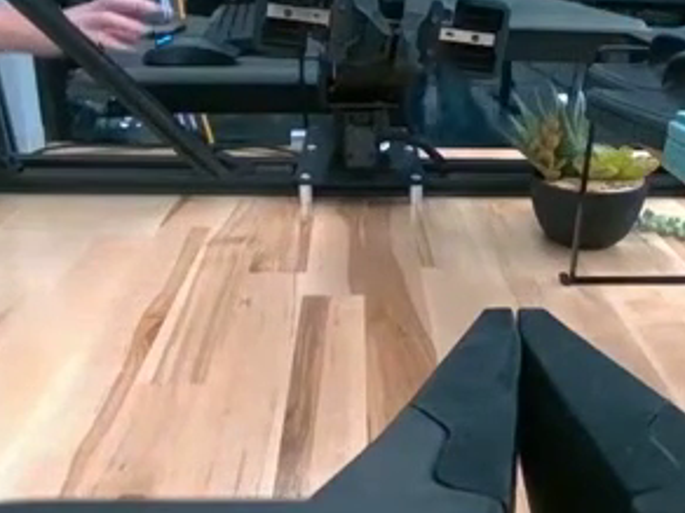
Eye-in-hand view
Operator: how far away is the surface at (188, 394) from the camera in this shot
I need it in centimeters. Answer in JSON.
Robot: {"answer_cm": 44.4}
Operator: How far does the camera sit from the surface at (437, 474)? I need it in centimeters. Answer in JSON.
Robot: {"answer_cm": 6.2}
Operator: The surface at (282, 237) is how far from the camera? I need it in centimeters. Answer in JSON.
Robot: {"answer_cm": 65.3}
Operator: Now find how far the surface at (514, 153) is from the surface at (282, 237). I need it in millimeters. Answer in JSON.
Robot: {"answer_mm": 333}
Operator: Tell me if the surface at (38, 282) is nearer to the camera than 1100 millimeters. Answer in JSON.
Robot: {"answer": true}
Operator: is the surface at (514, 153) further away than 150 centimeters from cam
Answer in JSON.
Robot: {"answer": false}
